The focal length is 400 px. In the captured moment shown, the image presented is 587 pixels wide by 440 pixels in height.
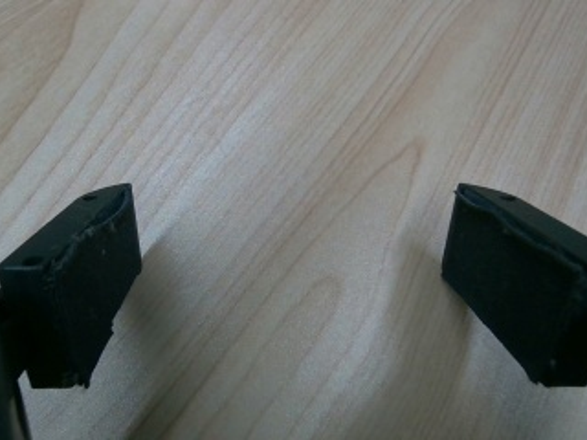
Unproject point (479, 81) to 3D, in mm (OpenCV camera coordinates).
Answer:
(60, -45, 133)

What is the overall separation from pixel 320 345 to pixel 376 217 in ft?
0.123

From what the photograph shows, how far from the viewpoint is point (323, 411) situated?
0.089m

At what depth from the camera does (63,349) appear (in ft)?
0.205

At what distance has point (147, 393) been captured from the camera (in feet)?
0.286

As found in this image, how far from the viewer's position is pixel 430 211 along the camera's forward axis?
4.39 inches

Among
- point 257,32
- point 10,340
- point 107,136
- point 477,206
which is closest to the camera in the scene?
point 10,340

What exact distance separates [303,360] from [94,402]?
48 millimetres

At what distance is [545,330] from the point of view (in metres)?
0.070

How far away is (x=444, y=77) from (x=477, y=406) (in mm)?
97

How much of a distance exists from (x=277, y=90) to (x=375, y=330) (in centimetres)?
7.7

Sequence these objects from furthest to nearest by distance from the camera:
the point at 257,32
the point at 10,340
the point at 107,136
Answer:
the point at 257,32 > the point at 107,136 > the point at 10,340

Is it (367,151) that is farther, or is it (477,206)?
(367,151)

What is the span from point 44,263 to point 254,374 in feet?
0.172

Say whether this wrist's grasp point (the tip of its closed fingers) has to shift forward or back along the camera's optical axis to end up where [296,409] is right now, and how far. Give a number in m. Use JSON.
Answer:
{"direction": "back", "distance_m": 0.019}

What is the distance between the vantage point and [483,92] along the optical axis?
0.131 m

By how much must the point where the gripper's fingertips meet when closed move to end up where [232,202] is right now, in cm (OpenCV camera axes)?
(-1.4, 0.0, 0.0)

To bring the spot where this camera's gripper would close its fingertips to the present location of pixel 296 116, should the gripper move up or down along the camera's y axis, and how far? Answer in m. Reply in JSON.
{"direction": "up", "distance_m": 0.027}

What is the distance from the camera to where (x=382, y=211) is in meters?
0.110

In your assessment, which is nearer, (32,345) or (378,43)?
(32,345)

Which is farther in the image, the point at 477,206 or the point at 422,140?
the point at 422,140

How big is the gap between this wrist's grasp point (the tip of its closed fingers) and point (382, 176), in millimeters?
30

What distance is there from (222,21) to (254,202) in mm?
71

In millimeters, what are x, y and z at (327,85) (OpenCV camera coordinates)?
(11, -43, 128)

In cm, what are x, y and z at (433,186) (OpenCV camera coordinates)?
(3.9, -1.0, 11.5)

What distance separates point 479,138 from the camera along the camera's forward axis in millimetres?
123

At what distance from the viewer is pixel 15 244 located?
0.099m
